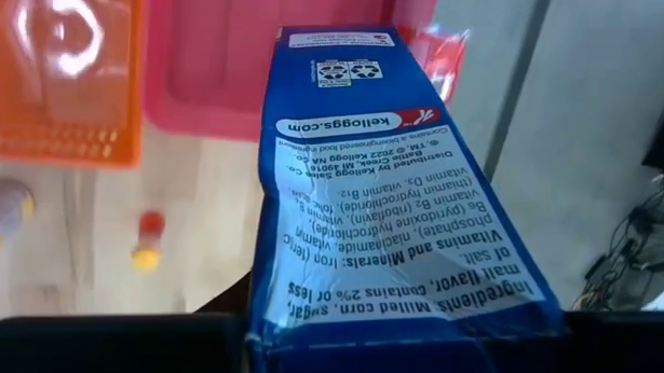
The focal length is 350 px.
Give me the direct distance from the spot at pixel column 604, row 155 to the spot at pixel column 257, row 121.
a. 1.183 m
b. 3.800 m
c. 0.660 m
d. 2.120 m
d.
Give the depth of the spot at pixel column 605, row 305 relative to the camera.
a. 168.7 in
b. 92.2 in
b.
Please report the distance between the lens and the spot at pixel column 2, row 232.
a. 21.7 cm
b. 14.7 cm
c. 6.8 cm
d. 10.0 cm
a.
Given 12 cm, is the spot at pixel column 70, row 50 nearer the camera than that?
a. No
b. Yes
a.
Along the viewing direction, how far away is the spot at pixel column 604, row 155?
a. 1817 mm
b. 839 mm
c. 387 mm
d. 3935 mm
a.
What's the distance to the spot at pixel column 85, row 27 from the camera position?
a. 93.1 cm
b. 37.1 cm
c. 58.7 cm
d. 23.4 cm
d.
